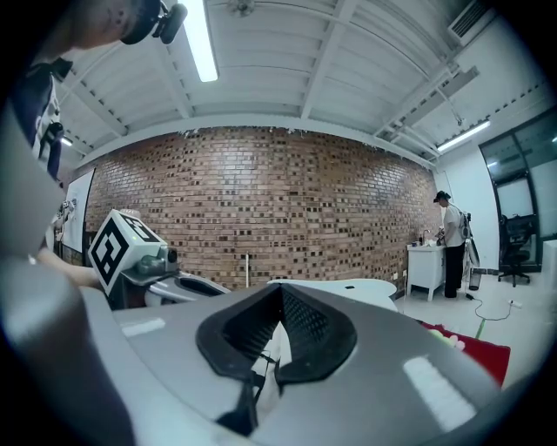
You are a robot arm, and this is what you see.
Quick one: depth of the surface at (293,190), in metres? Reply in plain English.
From the lens, the surface at (293,190) is about 1.402 metres away.

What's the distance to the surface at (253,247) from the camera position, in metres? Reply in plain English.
Measured from the camera, the surface at (253,247) is 1.267 metres away.

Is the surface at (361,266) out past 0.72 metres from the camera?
yes

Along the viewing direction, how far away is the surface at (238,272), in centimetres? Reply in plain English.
The range from the camera to the surface at (238,272) is 121.2 centimetres.

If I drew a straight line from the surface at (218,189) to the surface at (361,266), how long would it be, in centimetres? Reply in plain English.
Going straight from the surface at (218,189) to the surface at (361,266) covers 186.3 centimetres.

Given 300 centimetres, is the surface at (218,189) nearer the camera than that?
yes

